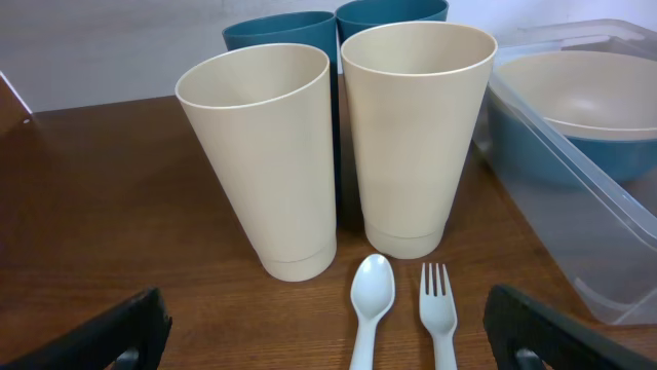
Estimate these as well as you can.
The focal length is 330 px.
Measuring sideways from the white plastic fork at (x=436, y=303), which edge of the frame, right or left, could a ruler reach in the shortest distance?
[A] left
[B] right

B

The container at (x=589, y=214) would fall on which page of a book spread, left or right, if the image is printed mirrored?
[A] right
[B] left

B

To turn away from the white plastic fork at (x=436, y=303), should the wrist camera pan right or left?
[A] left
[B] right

A

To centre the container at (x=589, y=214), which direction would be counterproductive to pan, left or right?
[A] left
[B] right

A

